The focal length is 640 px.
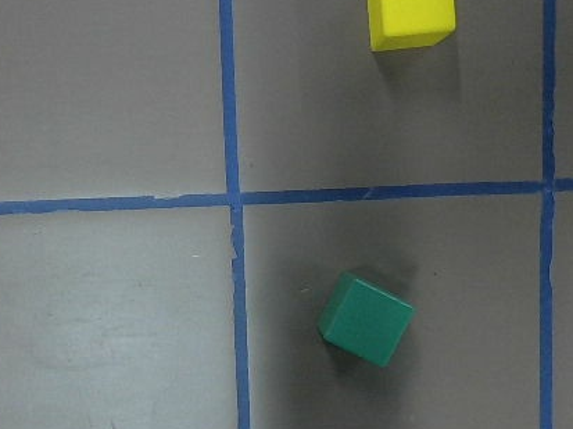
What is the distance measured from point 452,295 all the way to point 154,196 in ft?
0.81

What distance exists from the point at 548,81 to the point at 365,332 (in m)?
0.24

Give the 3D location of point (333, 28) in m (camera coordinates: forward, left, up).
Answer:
(0.502, -0.035, 0.141)

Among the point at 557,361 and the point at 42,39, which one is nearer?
the point at 42,39

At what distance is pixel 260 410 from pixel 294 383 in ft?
0.12

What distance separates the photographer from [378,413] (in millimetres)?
515

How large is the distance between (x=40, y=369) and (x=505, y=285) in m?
0.37

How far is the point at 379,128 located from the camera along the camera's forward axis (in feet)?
1.66

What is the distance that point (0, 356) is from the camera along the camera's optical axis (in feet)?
1.61

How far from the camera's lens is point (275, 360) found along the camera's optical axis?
508mm

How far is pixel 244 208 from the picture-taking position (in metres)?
0.50

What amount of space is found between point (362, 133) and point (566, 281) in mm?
197

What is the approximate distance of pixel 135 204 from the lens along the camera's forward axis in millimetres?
496

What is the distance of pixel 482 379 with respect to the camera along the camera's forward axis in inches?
20.46

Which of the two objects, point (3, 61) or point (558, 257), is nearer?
point (3, 61)

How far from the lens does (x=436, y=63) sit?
508 millimetres

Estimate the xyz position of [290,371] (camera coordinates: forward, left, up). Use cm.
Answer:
(50.9, -0.3, -12.5)

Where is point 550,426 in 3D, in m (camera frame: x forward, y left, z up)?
(0.525, -0.209, -0.169)

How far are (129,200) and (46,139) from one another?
80 mm

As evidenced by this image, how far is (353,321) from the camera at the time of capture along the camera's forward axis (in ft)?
1.50
